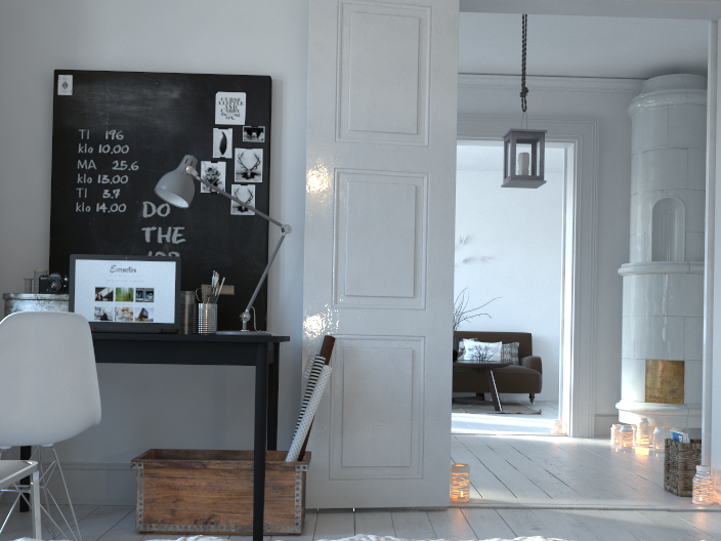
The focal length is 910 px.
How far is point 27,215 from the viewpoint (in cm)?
408

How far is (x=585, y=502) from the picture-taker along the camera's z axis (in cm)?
413

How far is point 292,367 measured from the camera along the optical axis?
13.3 ft

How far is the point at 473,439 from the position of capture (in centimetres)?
676

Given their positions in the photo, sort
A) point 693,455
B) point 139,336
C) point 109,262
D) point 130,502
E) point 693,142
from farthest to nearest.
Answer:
point 693,142 → point 693,455 → point 130,502 → point 109,262 → point 139,336

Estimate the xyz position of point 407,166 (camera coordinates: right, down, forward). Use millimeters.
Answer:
(205, -453, 4008)

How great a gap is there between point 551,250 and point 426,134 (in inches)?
292

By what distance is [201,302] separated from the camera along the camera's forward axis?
13.1 ft

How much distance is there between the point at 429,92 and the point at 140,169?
1.31m

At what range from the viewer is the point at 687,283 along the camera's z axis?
6510mm

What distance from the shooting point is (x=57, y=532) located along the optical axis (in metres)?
3.42

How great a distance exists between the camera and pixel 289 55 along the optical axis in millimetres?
4149

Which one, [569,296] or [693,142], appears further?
[569,296]

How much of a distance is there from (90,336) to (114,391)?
1.24 metres

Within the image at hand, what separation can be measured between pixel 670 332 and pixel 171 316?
4130mm

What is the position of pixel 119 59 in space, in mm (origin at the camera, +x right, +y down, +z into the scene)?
(-1074, -935, 4137)

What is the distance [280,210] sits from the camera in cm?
410

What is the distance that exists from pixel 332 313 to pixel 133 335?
943 millimetres

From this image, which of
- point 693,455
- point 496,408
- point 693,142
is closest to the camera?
point 693,455

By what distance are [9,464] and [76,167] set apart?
221cm

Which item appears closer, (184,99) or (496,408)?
(184,99)

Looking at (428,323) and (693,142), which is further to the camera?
(693,142)

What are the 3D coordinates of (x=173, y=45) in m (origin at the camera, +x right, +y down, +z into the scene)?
(-0.83, -1.00, 4.14)
